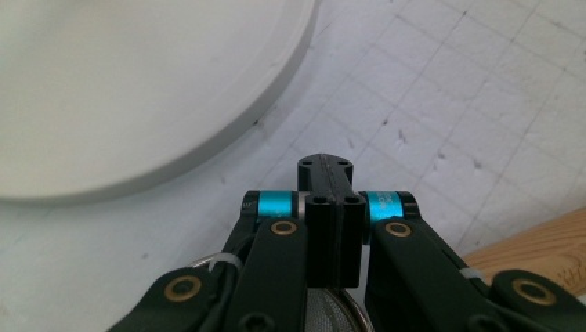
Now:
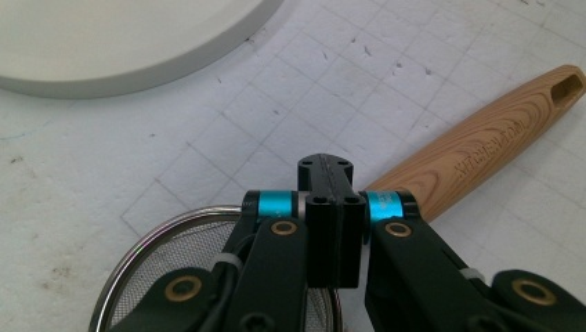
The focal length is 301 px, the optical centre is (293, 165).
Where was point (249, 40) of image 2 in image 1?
[258, 124]
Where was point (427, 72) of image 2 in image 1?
[477, 166]
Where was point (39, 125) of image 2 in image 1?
[9, 241]
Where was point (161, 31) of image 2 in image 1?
[149, 123]
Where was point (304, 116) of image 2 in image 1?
hidden
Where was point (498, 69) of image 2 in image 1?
[565, 161]
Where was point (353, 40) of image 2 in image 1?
[384, 122]
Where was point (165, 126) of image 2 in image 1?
[159, 243]
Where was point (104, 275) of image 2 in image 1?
out of view
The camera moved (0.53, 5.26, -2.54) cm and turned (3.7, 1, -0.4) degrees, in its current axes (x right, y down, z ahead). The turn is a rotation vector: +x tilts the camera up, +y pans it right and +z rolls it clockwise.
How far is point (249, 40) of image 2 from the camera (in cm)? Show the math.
In image 1: (258, 124)
Lens distortion: small
Corrected for the turn = (258, 124) rotated by (-3.7, -1, 0.4) degrees = (253, 143)
Parallax in y = 143 - 40 = 103 px
Pixels from centre = 143 - 165 = -22 px
Depth = (focal length · move down - pixels from centre · move ahead) / parallax = (301 · 5.26 - (-22) · (-2.54)) / 103 = (1583.26 - 55.88) / 103 = 1527.38 / 103 = 14.8 cm
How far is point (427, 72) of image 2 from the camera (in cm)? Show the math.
In image 1: (477, 166)
Lens distortion: small
Corrected for the turn = (477, 166) rotated by (-3.7, -1, 0.4) degrees = (470, 187)
Parallax in y = 187 - 72 = 115 px
Pixels from centre = 187 - 165 = 22 px
Depth = (focal length · move down - pixels from centre · move ahead) / parallax = (301 · 5.26 - 22 · (-2.54)) / 115 = (1583.26 - (-55.88)) / 115 = 1639.14 / 115 = 14.3 cm
